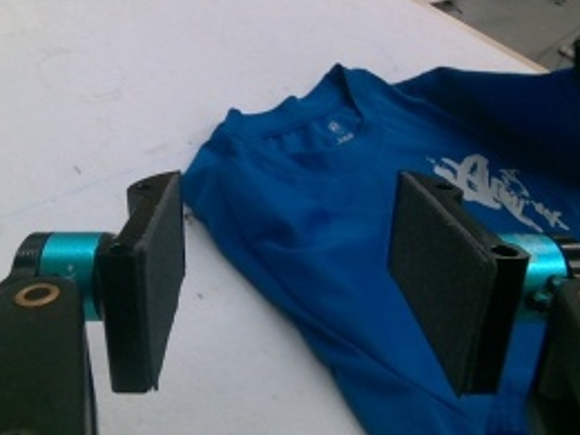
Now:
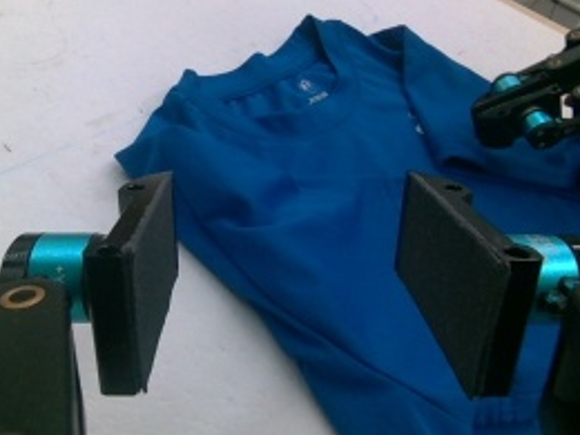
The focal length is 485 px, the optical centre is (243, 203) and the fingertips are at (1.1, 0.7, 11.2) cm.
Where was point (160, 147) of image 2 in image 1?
[216, 177]
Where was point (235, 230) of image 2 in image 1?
[279, 251]
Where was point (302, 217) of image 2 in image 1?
[336, 242]
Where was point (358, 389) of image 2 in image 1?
[386, 392]
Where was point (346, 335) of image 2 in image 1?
[376, 345]
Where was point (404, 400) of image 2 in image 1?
[426, 403]
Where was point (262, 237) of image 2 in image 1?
[302, 258]
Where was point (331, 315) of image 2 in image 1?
[362, 327]
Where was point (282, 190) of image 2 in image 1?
[317, 219]
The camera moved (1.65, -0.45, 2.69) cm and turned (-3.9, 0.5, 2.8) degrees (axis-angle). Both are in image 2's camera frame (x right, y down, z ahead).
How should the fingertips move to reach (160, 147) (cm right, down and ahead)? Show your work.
Same point in image 1: (216, 177)
Lens distortion: small
With the camera's turn undone = (216, 177) rotated by (3.9, -0.5, -2.8) degrees = (210, 145)
Disparity in x = 210 - 160 = 50 px
Pixels from centre = 210 - 243 = -33 px
Depth = (focal length * move right - pixels from centre * move ahead) / disparity = (485 * 1.65 - (-33) * 2.69) / 50 = (800.25 - (-88.77)) / 50 = 889.02 / 50 = 17.8 cm
Right of the camera = (x - centre x) * depth / focal length = (160 - 243) * 17.8 / 485 = -3.0 cm
Down from the camera = (y - centre y) * depth / focal length = (147 - 203) * 17.8 / 485 = -2.1 cm
From the fingertips = (right, down, depth) - fingertips = (-3.0, -2.1, 17.8) - (1.1, 0.7, 11.2) = (-4.1, -2.8, 6.6) cm
Would closing now pinch that exact spot? no
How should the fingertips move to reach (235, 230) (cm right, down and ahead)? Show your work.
Same point in image 1: (279, 251)
Lens distortion: small
With the camera's turn undone = (279, 251) rotated by (3.9, -0.5, -2.8) degrees = (276, 216)
Disparity in x = 276 - 235 = 41 px
Pixels from centre = 276 - 243 = 33 px
Depth = (focal length * move right - pixels from centre * move ahead) / disparity = (485 * 1.65 - 33 * 2.69) / 41 = (800.25 - 88.77) / 41 = 711.48 / 41 = 17.4 cm
Right of the camera = (x - centre x) * depth / focal length = (235 - 243) * 17.4 / 485 = -0.3 cm
Down from the camera = (y - centre y) * depth / focal length = (230 - 203) * 17.4 / 485 = 1.0 cm
From the fingertips = (right, down, depth) - fingertips = (-0.3, 1.0, 17.4) - (1.1, 0.7, 11.2) = (-1.4, 0.3, 6.2) cm
Would closing now pinch that exact spot? no
